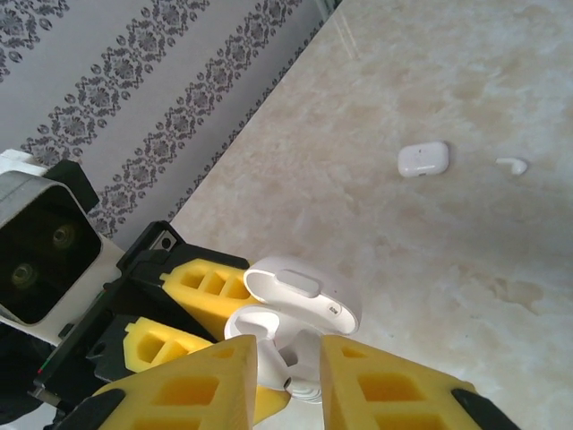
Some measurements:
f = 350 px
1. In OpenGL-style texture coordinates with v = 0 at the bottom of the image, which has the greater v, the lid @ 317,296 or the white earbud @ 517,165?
The white earbud
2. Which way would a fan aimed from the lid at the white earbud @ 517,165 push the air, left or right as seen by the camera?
Right
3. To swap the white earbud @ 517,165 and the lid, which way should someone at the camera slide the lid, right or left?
Right
